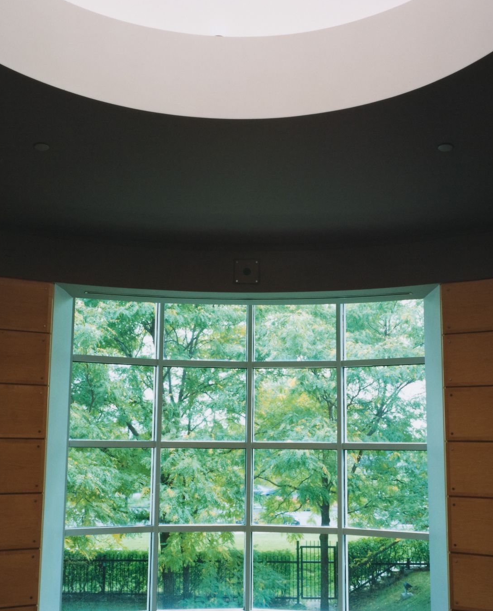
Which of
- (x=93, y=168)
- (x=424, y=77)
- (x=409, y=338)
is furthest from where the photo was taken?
(x=409, y=338)

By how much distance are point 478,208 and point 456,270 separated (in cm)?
63

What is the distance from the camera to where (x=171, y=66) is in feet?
10.8

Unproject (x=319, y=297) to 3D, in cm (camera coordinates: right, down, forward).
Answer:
(66, -7, 562)

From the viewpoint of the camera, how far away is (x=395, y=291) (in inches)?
204

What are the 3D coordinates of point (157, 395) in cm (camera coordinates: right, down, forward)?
(-86, 87, 588)

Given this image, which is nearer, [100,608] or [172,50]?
[172,50]

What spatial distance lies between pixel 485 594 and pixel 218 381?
2952 mm

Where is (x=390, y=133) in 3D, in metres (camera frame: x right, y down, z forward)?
(0.78, -0.93, 3.40)

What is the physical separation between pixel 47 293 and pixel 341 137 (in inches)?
109

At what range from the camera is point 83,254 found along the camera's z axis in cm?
514

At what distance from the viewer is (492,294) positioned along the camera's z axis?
470 centimetres

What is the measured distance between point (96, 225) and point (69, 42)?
1.87m

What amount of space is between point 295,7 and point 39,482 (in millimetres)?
3781

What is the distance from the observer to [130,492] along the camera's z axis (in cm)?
567

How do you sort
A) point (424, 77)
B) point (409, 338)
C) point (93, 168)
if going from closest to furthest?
point (424, 77) < point (93, 168) < point (409, 338)

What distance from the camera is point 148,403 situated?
5.87 m

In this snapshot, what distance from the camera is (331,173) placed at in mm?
3890

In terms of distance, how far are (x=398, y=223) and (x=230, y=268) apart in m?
1.47

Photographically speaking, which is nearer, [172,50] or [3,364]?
[172,50]

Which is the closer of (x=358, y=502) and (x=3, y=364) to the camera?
(x=3, y=364)

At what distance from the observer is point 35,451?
4.76 metres

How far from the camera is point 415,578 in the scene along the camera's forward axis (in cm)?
528
